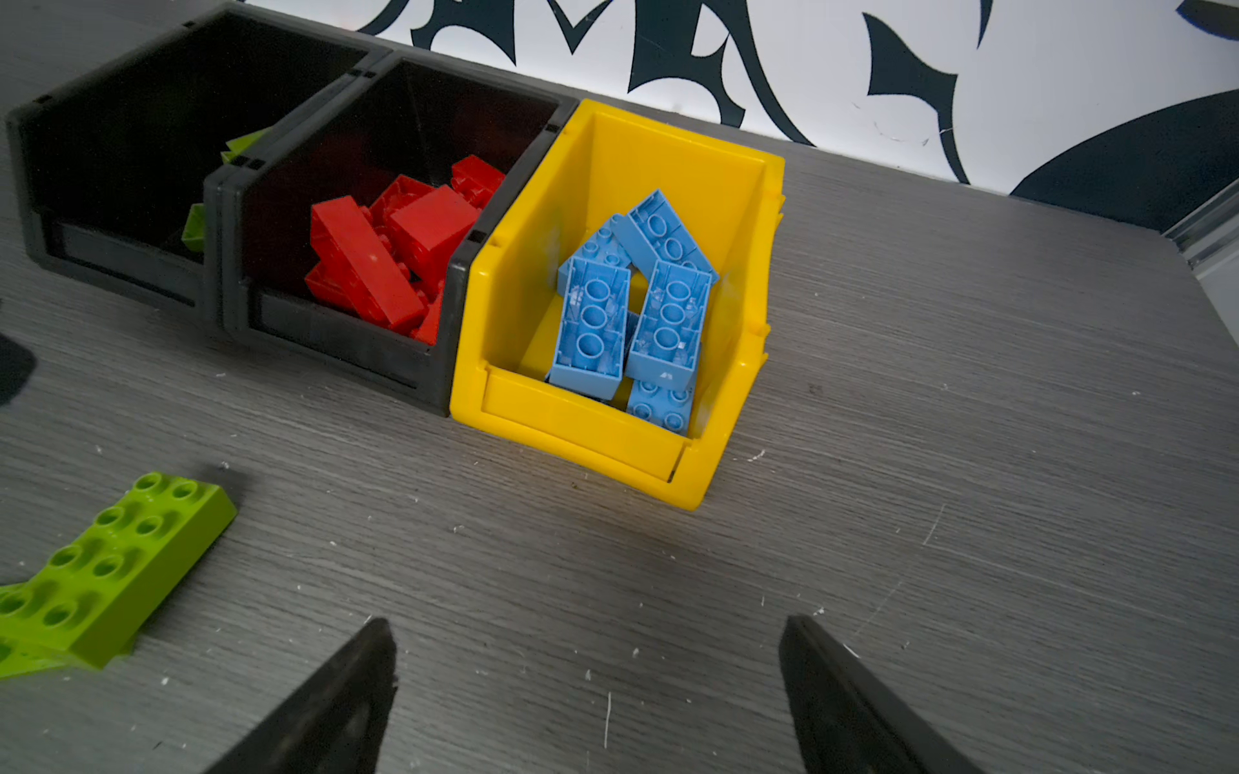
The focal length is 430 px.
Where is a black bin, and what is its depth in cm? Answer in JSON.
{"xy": [436, 108], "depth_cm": 27.6}
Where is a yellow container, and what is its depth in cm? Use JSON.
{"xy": [617, 154], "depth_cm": 25.7}
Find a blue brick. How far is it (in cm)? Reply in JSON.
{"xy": [587, 369], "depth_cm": 20.1}
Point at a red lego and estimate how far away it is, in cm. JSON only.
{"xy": [346, 243], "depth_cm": 20.9}
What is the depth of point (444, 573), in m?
0.195
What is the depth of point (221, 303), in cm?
20.9
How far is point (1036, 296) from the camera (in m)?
0.324
